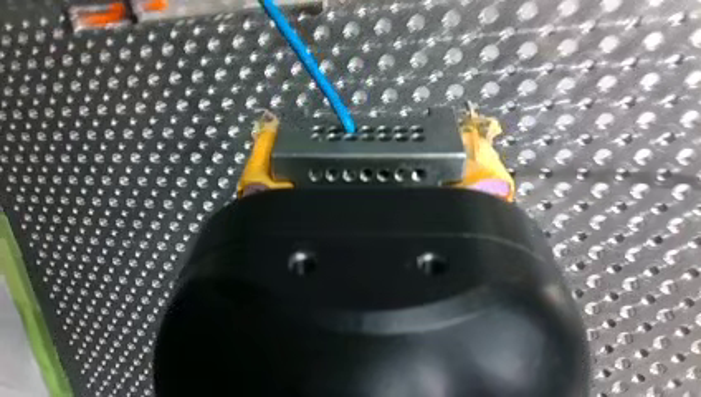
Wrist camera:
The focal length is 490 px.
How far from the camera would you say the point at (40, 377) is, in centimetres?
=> 61.0 centimetres
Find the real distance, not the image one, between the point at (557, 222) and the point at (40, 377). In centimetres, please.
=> 62.7 centimetres
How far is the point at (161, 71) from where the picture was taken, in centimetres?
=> 36.4 centimetres
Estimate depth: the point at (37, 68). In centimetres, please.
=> 40.7 centimetres
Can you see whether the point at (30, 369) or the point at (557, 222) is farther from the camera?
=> the point at (30, 369)
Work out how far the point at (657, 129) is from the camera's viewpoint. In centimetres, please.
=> 26.4 centimetres
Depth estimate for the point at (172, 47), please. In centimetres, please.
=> 35.2 centimetres
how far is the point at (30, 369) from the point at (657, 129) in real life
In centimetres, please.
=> 69.9 centimetres
